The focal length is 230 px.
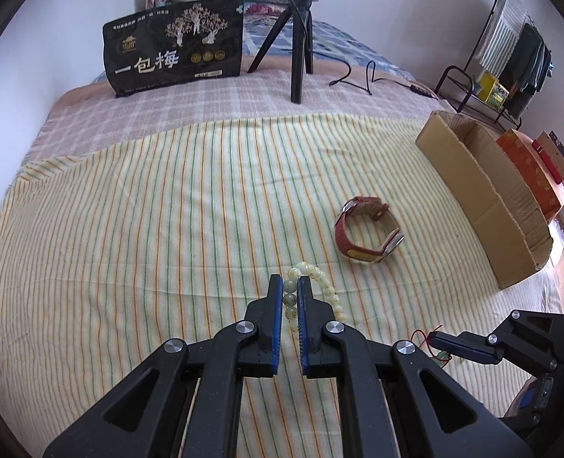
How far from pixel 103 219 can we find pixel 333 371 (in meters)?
0.210

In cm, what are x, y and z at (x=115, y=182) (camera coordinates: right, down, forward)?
(-16.6, -4.5, 18.1)

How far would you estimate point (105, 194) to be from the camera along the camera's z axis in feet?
0.570

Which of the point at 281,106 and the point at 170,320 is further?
the point at 281,106

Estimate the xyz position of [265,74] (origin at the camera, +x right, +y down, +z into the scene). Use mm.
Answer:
(-31, -271, 337)

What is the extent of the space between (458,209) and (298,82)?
0.935 feet

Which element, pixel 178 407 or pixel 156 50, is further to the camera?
pixel 156 50

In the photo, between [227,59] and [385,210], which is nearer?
[385,210]

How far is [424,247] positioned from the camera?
0.635 ft

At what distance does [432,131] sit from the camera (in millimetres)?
243

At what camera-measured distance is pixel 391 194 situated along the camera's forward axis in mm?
222

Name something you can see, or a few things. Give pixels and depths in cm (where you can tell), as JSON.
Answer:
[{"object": "open cardboard box", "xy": [485, 197], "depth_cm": 18.8}, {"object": "brown leather watch", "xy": [367, 237], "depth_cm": 19.0}, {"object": "tripod", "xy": [298, 44], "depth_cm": 25.3}, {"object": "black printed bag", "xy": [175, 48], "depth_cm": 24.6}, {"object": "cloth", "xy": [138, 212], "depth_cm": 17.1}, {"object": "pale bead bracelet", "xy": [324, 287]}]

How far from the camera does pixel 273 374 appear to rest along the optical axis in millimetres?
67

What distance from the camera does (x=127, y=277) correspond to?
14.3 cm

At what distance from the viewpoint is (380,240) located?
191 mm

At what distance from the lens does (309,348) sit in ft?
0.239

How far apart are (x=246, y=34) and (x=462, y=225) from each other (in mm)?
798

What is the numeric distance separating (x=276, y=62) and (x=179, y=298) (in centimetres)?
44.5
